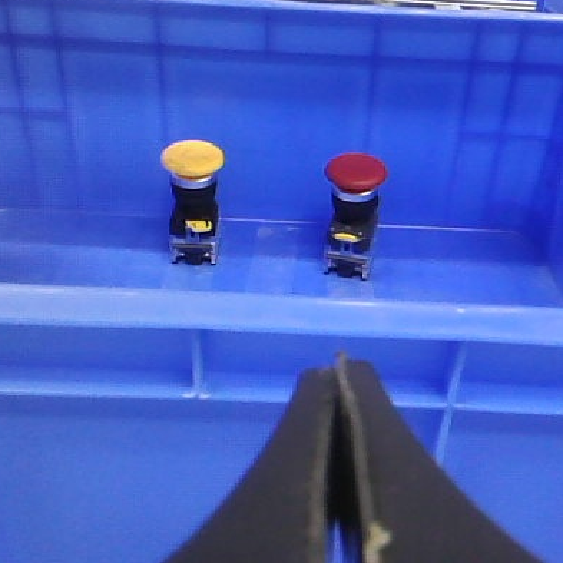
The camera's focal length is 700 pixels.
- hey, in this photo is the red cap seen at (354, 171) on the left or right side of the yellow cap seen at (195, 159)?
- right
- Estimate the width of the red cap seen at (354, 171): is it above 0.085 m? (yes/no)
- no
